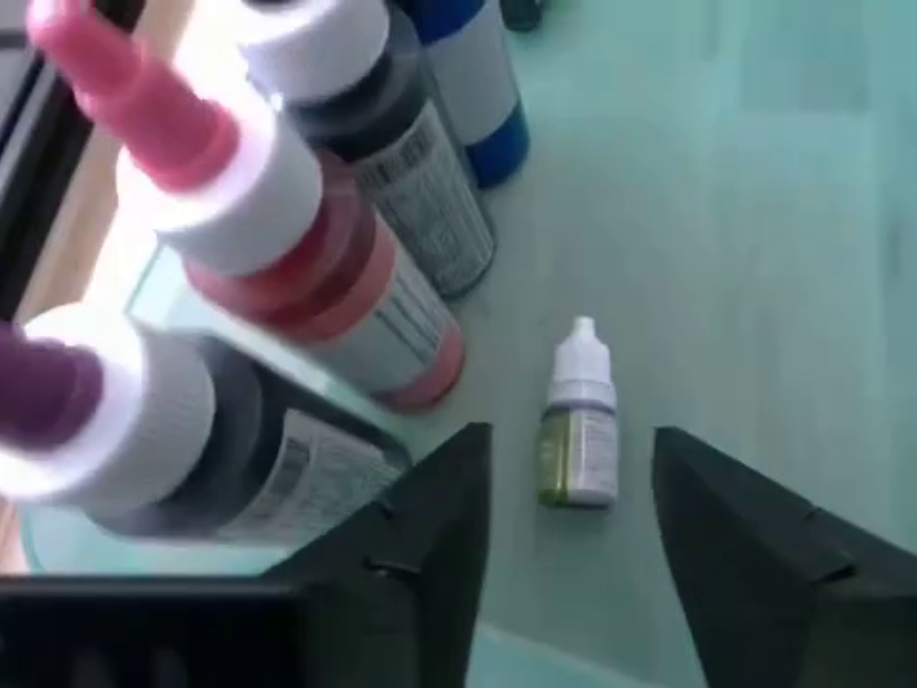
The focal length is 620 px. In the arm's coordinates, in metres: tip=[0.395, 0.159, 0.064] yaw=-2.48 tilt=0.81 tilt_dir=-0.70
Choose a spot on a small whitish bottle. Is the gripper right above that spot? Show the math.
Small whitish bottle: at (579, 425)
Spot straight below the gripper: (611, 509)
Offset right in the image ≈ -0.006 m
Offset up in the image ≈ 0.020 m
Image right, in the arm's axes = (cos(yaw), sin(yaw)) = (cos(-2.48), sin(-2.48)) = (-0.789, -0.614)
Image up, in the arm's axes = (-sin(yaw), cos(yaw)) = (0.614, -0.789)
Move = offset right × image right + offset up × image up = -0.006 × (-0.789, -0.614) + 0.020 × (0.614, -0.789) = (0.017, -0.012) m
Target = tip + move = (0.395, 0.159) + (0.017, -0.012) = (0.412, 0.147) m
Length of the move = √(0.017² + (-0.012)²) = 0.021 m
Lined up (within 0.02 m)? 0.021 ≥ 0.02, so no
